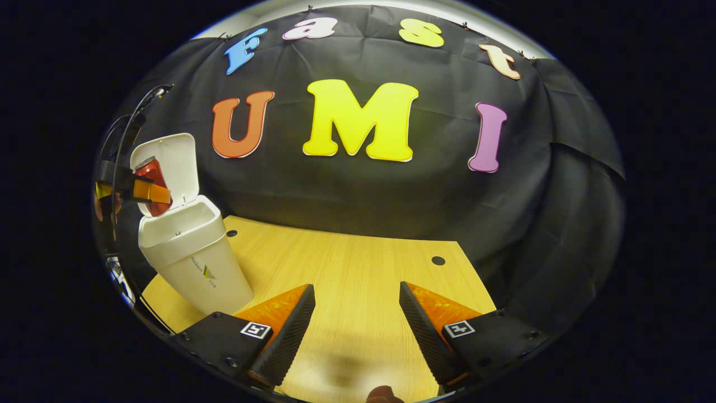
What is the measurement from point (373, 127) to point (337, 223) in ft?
1.332

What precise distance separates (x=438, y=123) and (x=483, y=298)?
0.649 m

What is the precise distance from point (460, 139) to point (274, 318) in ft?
2.180

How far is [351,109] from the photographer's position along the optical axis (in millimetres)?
475

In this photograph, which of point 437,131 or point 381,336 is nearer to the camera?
point 381,336

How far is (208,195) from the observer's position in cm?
60.2

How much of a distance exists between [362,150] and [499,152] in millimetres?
524

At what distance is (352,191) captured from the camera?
597 millimetres

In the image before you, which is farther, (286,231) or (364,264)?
(286,231)

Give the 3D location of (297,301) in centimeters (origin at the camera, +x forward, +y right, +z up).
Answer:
(11.3, -4.8, -8.1)

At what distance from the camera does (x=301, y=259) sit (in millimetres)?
523

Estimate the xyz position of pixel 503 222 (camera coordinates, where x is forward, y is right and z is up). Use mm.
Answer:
(625, 661, -77)

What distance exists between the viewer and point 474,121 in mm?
461

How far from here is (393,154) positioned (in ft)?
1.752

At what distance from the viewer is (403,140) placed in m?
0.513

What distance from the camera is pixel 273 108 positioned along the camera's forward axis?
47.3 cm

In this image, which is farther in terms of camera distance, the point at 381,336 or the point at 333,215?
the point at 333,215
